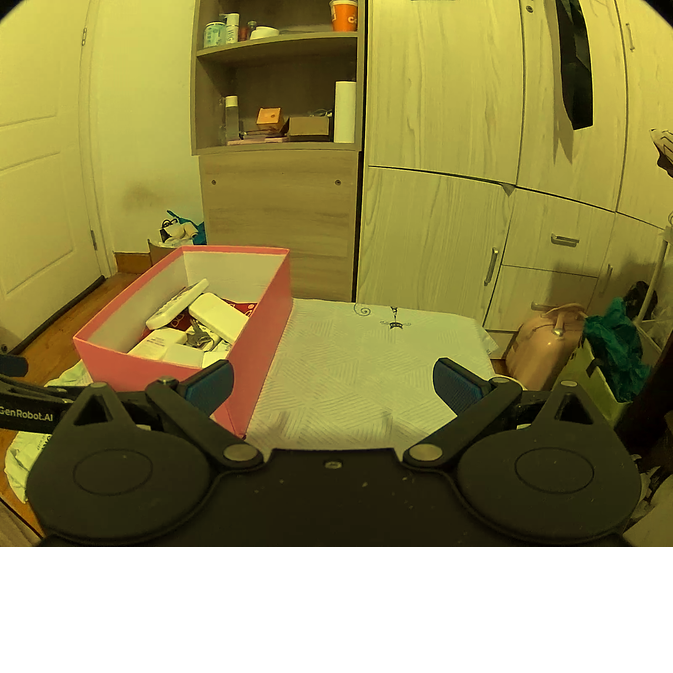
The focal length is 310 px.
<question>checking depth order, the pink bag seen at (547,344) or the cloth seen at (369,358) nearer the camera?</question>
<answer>Going with the cloth.</answer>
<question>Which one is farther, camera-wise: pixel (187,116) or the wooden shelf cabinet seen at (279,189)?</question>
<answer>Pixel (187,116) is the more distant one.</answer>
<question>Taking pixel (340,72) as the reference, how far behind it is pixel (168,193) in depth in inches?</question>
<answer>Something like 15.3 inches.</answer>
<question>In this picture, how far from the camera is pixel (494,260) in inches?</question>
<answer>It's about 29.5 inches away.</answer>
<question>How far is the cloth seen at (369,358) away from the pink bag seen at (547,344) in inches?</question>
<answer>Straight line: 23.3 inches.</answer>
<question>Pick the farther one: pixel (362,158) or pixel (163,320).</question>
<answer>Pixel (362,158), it's more distant.</answer>
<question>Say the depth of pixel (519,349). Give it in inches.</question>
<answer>The camera is 31.2 inches from pixel (519,349).</answer>
